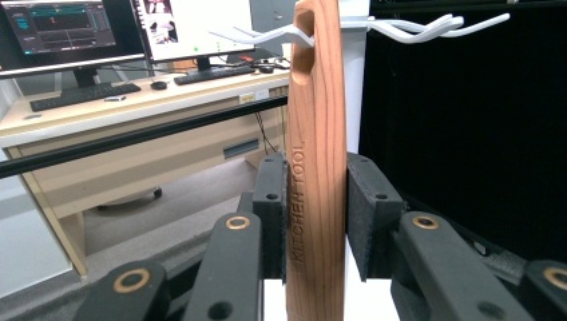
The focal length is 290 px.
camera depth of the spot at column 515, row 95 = 0.92m
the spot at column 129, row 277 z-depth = 0.05m
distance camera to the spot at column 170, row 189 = 1.97m
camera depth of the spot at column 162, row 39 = 1.51m
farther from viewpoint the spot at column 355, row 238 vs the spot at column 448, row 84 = The spot at column 448, row 84
